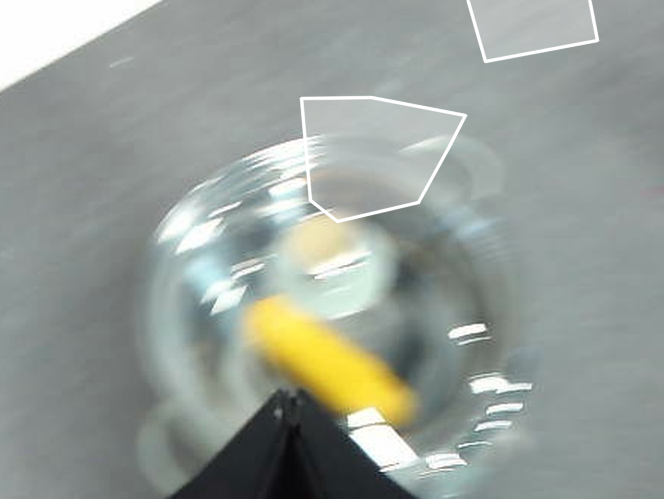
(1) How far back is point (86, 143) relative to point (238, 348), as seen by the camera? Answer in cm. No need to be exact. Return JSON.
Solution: {"result_cm": 23}
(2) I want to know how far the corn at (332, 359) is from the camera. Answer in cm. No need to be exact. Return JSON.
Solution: {"result_cm": 45}
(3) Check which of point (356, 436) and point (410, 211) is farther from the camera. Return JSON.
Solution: {"result": "point (410, 211)"}
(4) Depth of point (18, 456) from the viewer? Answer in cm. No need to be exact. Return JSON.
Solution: {"result_cm": 53}
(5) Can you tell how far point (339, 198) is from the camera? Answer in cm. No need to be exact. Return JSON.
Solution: {"result_cm": 51}
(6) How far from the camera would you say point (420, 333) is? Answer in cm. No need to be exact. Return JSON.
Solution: {"result_cm": 55}
